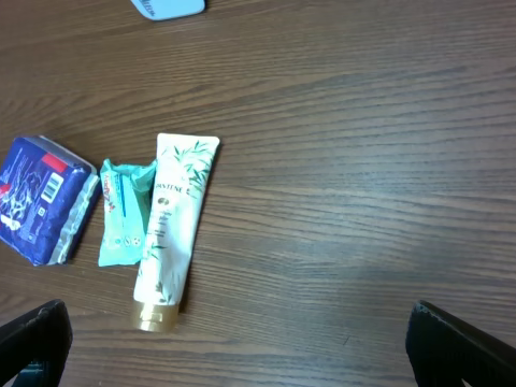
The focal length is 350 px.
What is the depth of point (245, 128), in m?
0.392
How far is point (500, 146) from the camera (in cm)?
30.5
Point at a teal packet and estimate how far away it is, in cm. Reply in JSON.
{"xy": [126, 178], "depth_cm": 39.5}
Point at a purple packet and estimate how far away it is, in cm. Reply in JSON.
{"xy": [40, 200], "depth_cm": 40.7}
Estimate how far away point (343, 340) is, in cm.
33.1
